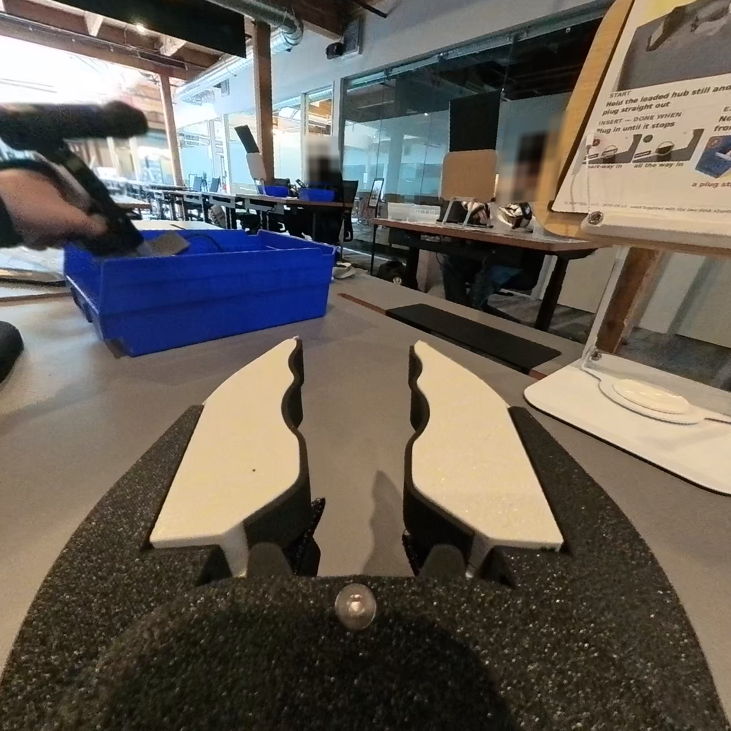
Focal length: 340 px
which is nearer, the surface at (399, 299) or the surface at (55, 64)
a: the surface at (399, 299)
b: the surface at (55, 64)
a

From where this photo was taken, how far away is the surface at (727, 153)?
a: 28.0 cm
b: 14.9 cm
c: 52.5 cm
a

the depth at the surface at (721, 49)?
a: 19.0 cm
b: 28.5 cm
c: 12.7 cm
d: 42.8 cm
b

